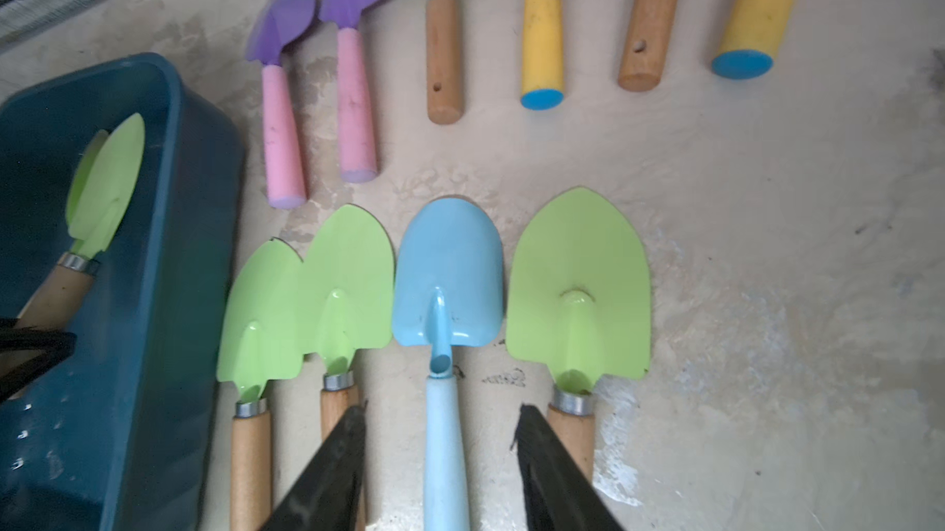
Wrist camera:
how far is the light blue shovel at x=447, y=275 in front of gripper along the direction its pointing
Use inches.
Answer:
4
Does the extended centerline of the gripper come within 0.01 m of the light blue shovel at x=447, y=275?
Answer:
no
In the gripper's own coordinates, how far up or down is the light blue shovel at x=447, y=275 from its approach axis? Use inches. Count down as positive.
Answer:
1
